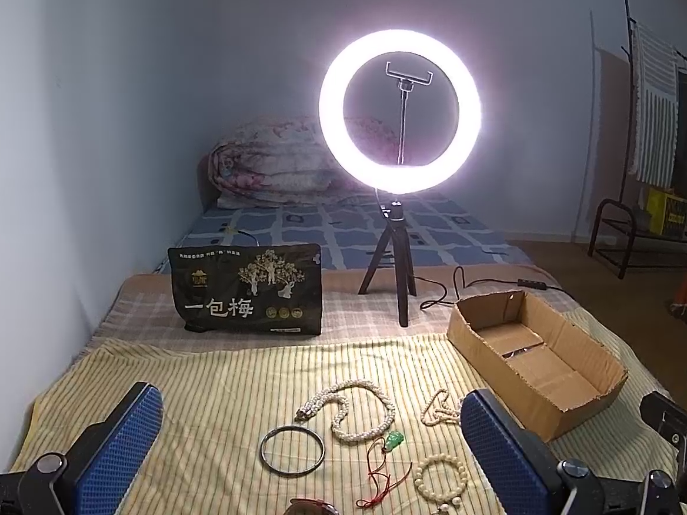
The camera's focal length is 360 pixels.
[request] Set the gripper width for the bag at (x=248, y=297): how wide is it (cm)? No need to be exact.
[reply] About 13 cm.
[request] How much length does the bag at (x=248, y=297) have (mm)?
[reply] 236 mm.
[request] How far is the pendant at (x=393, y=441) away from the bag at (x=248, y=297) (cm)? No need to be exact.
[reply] 30 cm
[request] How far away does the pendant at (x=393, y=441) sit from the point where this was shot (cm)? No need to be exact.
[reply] Somewhere near 37 cm.
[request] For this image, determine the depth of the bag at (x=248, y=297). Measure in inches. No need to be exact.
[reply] 22 in or so.
